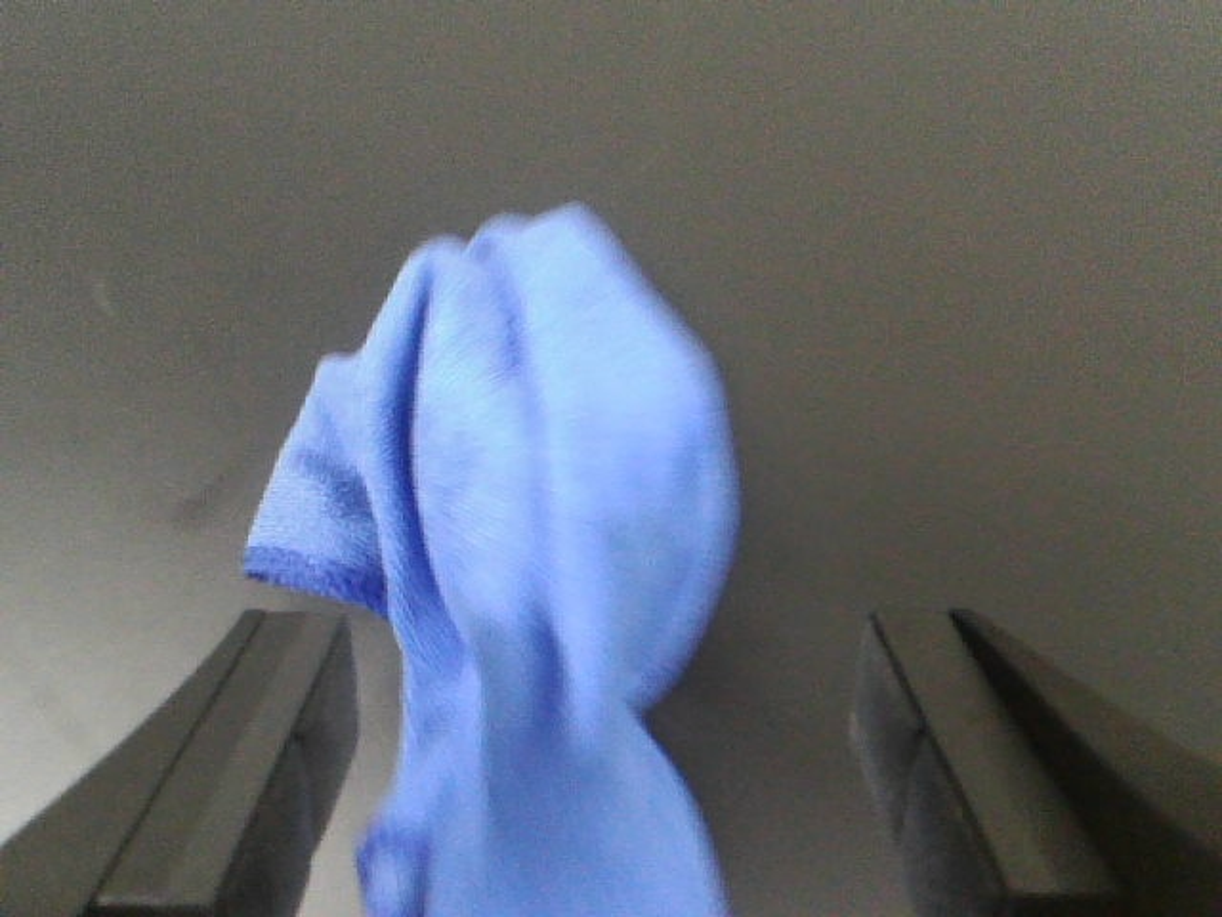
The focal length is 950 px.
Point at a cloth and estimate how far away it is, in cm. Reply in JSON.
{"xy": [556, 575], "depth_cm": 19.3}
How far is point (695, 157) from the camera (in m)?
0.282
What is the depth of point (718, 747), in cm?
22.2
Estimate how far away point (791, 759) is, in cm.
22.2
